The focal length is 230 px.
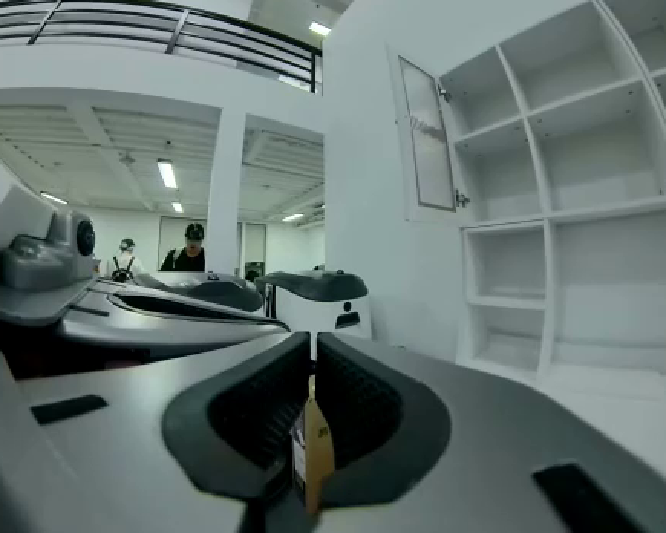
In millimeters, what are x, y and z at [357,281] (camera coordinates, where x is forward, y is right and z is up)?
(1291, 135, -82)

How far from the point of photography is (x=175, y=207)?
457.0 cm

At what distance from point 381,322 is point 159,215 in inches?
223.69

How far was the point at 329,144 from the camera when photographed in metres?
1.930

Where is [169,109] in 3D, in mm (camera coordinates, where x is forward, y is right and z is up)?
(1402, -1397, 1280)

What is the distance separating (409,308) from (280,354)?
127.6 cm

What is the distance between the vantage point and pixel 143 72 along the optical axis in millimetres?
1100

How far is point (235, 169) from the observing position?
1.585 metres

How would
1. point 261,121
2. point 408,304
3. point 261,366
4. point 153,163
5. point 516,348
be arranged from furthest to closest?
1. point 153,163
2. point 261,121
3. point 408,304
4. point 516,348
5. point 261,366

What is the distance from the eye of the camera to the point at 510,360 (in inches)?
29.31

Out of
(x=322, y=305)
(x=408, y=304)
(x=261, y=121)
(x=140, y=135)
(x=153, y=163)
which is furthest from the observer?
(x=153, y=163)

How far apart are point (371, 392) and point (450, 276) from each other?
111.9 centimetres

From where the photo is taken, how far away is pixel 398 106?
58.7 cm

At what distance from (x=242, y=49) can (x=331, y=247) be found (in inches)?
88.32

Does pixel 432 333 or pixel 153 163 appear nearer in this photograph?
pixel 432 333

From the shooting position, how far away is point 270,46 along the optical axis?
5.846 ft

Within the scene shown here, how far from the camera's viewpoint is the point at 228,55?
62.56 inches

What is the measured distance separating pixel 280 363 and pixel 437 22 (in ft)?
5.783

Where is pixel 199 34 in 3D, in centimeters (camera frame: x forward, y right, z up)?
(137.9, -133.5, 226.1)

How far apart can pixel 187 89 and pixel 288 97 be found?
91.0 centimetres

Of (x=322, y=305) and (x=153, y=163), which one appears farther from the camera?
(x=153, y=163)

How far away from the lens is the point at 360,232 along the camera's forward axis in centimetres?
161.8

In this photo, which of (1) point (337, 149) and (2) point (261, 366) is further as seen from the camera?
(1) point (337, 149)
